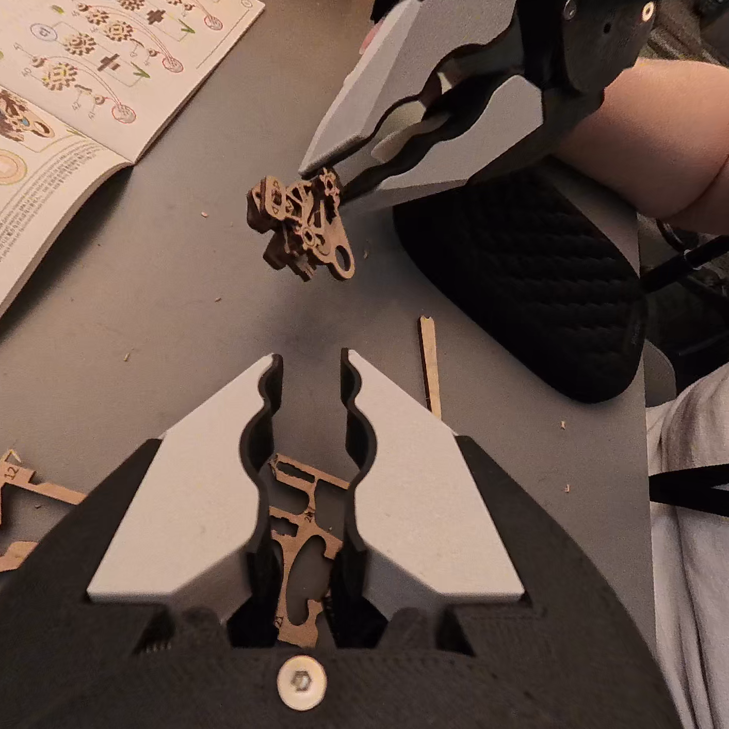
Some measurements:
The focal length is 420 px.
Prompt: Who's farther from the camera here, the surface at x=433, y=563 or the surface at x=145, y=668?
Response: the surface at x=433, y=563

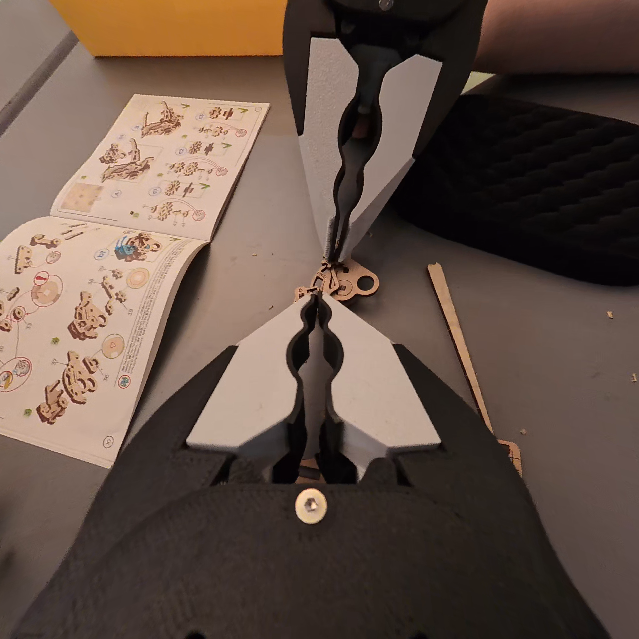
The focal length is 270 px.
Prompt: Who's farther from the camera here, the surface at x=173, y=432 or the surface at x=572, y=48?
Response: the surface at x=572, y=48

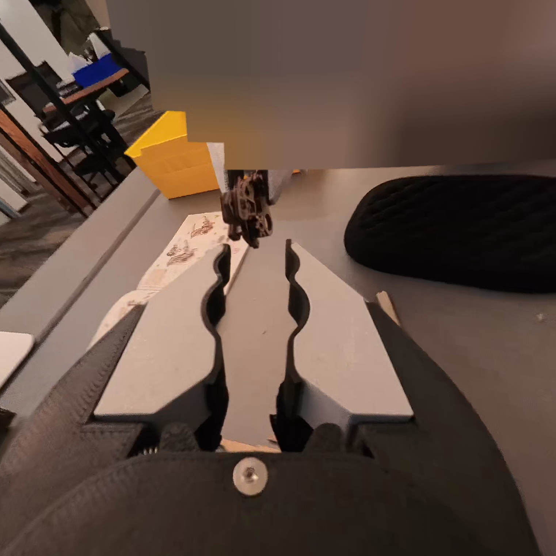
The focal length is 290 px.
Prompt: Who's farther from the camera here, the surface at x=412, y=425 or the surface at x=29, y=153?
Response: the surface at x=29, y=153

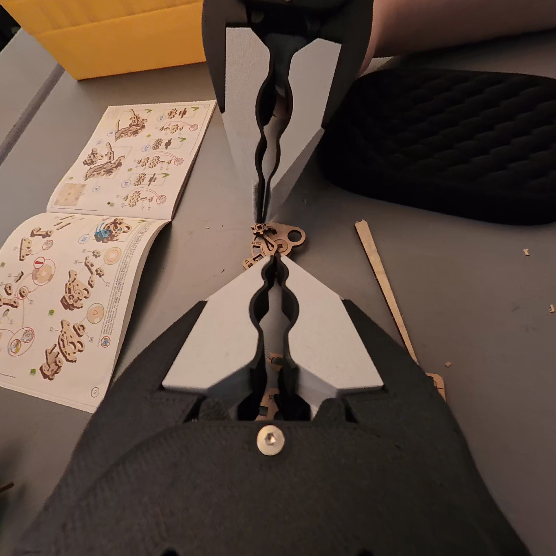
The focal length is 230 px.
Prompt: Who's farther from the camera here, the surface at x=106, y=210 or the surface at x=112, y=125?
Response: the surface at x=112, y=125

